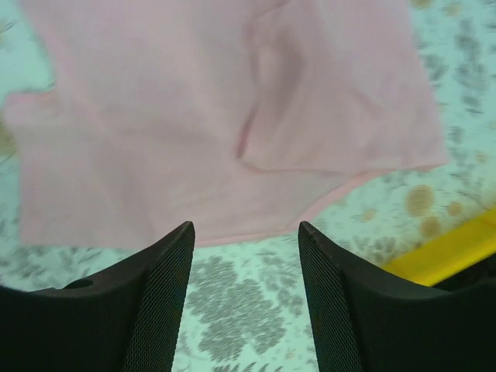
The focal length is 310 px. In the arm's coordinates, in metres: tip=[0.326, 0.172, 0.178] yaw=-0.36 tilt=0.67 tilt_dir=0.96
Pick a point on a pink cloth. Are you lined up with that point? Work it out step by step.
Pink cloth: pixel (233, 115)
Spot straight below the gripper: (216, 171)
Gap right in the picture ≈ 0.018 m
Gap up in the picture ≈ 0.055 m
Picture right, in the arm's axes = (cos(yaw), sin(yaw)) = (cos(-0.36), sin(-0.36)) = (0.936, -0.352)
Picture up, in the arm's axes = (-sin(yaw), cos(yaw)) = (0.352, 0.936)
Move = gap right * picture right + gap up * picture up = 0.018 * (0.936, -0.352) + 0.055 * (0.352, 0.936) = (0.036, 0.045) m
Goal = tip + move = (0.326, 0.172) + (0.036, 0.045) = (0.362, 0.217) m
Distance to move = sqrt(0.036^2 + 0.045^2) = 0.058 m
Lined up (within 0.02 m)? 0.058 >= 0.02, so no
